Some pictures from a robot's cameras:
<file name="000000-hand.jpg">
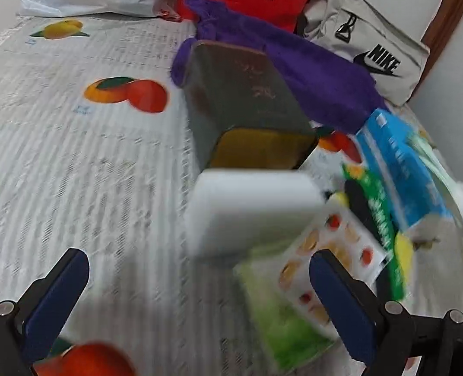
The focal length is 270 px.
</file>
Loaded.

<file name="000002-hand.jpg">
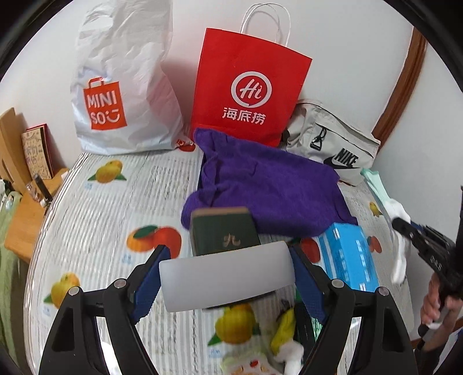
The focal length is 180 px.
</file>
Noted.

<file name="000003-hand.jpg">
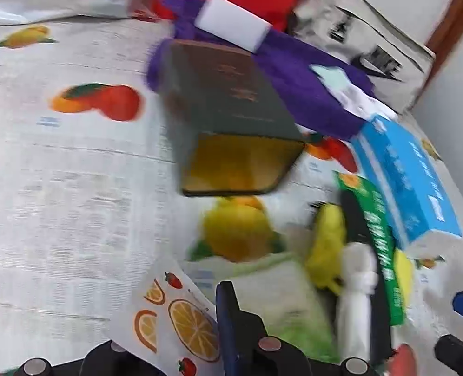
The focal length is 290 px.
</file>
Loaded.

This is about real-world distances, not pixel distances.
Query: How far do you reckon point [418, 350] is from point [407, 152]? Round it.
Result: 20 cm
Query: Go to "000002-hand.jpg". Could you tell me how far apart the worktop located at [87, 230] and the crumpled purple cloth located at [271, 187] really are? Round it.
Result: 35 cm
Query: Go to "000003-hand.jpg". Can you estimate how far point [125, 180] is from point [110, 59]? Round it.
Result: 17 cm
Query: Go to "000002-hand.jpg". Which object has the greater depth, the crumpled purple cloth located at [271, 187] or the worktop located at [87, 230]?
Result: the crumpled purple cloth
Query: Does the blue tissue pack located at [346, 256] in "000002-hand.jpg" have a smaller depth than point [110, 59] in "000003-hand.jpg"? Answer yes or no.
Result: yes
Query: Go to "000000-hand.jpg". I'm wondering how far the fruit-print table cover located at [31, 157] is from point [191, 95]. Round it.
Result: 14 cm
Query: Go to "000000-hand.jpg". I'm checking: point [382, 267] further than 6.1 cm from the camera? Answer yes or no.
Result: yes
